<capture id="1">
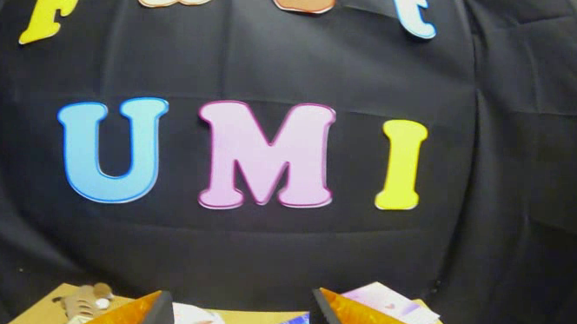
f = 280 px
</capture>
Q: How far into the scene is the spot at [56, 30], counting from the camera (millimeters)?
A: 605
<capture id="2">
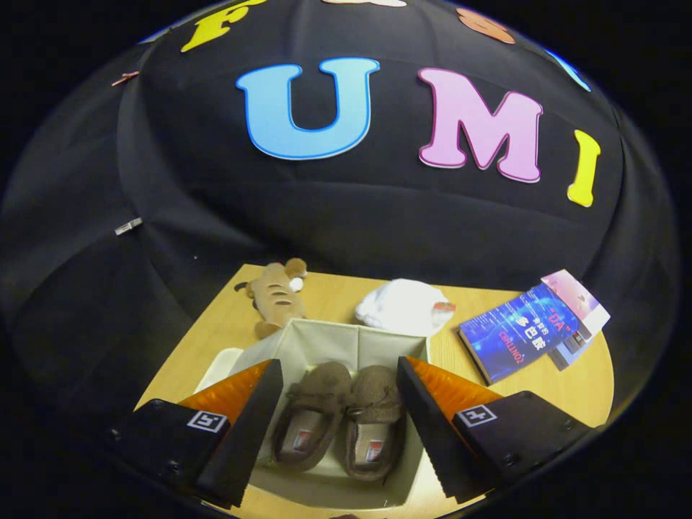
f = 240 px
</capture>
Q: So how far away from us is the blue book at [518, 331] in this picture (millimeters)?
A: 363
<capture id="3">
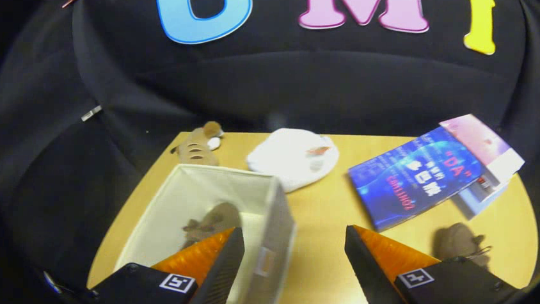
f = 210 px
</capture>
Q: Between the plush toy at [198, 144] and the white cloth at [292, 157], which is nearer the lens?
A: white cloth
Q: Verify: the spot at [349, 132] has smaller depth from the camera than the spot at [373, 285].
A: No
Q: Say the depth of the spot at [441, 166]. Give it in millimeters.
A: 316
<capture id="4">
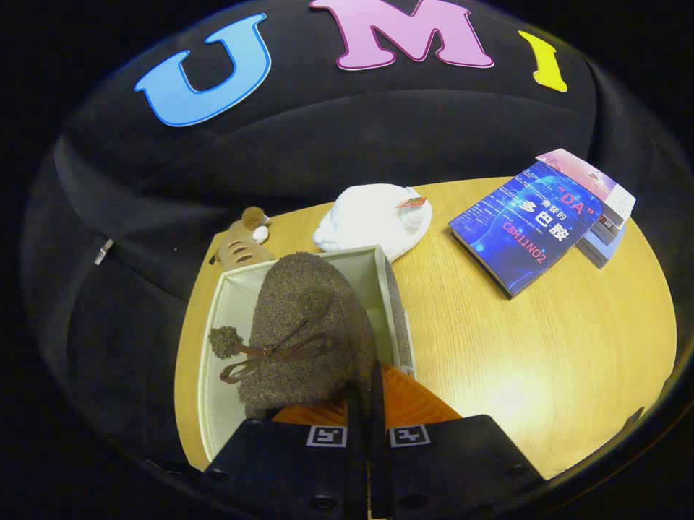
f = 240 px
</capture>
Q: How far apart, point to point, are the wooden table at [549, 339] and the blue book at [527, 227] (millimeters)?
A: 197
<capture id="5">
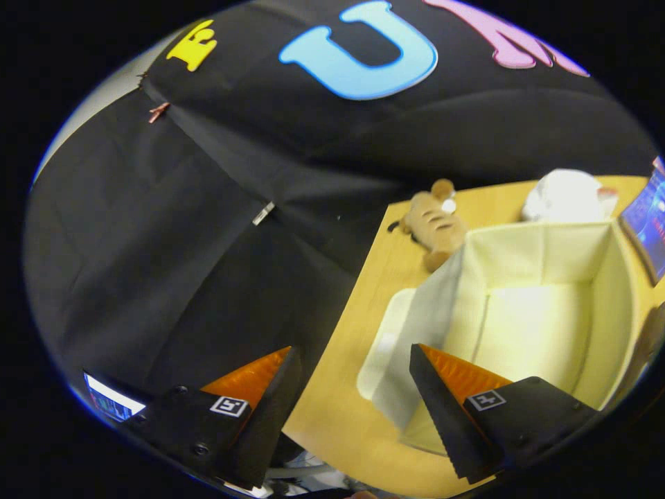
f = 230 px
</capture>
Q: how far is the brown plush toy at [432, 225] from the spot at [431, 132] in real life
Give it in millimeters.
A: 270
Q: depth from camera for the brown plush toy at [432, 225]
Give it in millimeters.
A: 430
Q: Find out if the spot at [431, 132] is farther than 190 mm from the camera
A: Yes
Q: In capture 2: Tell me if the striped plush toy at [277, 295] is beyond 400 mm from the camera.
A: Yes
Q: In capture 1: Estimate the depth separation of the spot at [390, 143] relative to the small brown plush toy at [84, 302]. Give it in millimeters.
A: 301
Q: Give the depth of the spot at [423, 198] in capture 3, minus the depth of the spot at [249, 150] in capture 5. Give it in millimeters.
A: -407
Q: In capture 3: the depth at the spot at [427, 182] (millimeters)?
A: 313
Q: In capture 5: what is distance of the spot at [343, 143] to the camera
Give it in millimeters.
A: 574
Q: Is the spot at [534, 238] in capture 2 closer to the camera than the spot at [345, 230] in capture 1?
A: Yes
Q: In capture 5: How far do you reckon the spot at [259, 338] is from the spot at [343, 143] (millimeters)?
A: 800
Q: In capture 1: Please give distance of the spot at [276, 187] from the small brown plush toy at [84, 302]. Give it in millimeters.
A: 641
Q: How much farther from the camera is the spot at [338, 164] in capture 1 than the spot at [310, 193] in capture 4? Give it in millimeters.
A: 199
